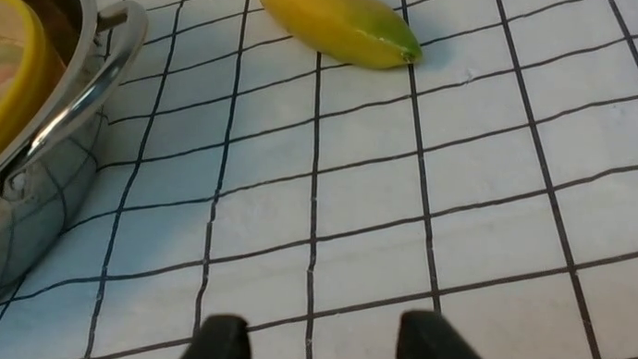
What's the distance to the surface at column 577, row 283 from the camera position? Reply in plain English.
Maybe 11.5 in.
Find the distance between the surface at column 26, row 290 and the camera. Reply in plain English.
I'd estimate 15.1 in.
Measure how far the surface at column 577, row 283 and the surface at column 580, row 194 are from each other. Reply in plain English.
Around 1.6 in.
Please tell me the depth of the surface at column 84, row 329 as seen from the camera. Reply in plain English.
Its depth is about 14.0 in.
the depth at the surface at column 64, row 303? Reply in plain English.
Around 14.6 in.
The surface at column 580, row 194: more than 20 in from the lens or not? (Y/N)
N
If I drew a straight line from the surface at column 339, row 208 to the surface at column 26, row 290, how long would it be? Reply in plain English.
~5.9 in
